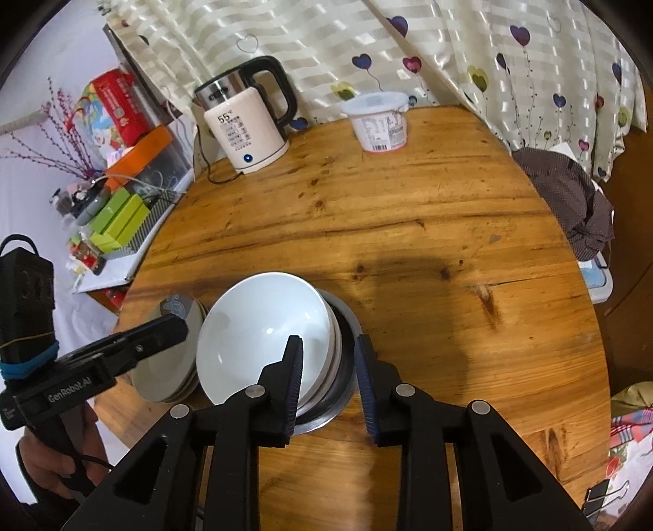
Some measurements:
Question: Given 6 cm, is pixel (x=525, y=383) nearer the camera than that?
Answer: nope

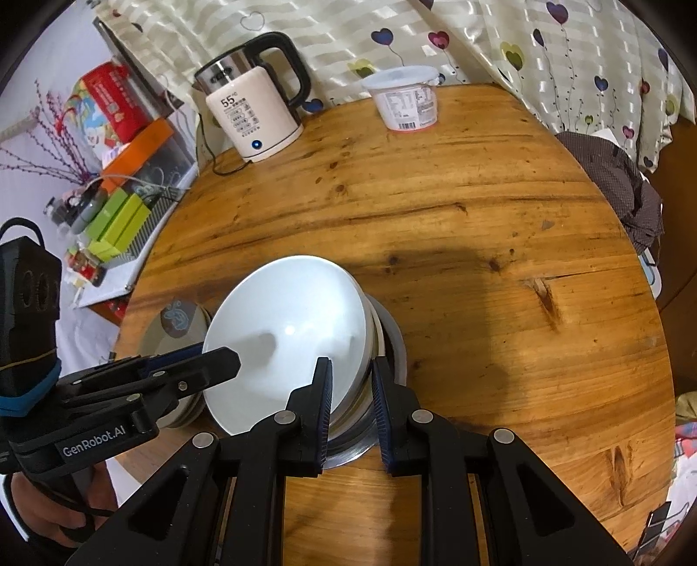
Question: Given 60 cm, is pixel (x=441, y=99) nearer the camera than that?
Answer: yep

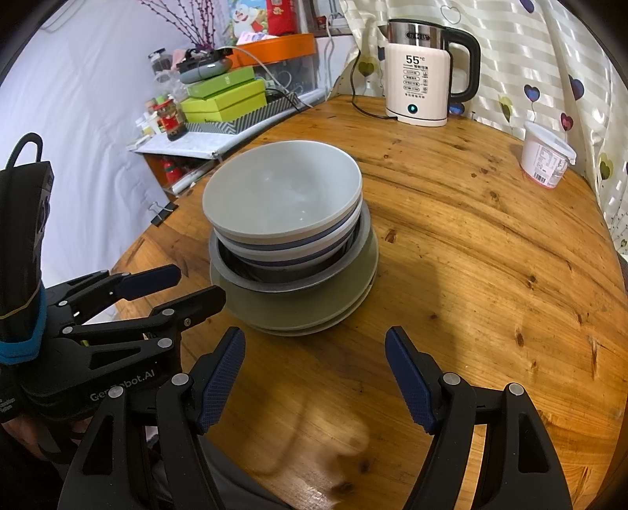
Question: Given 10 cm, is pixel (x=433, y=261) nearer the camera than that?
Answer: nope

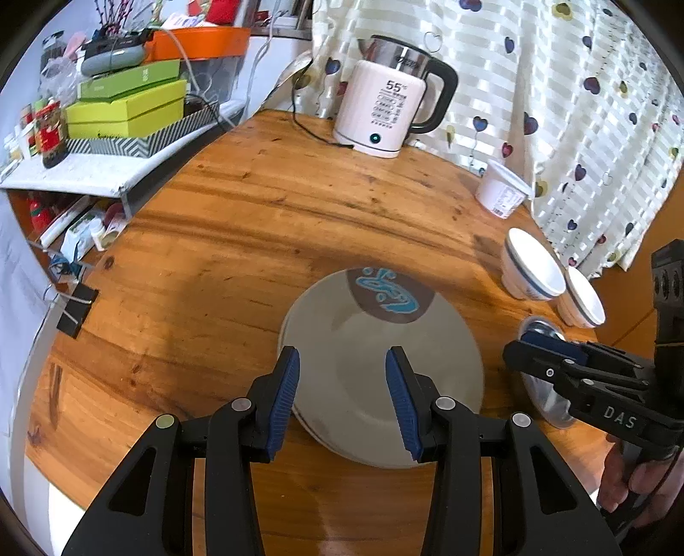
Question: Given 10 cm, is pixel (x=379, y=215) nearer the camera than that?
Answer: nope

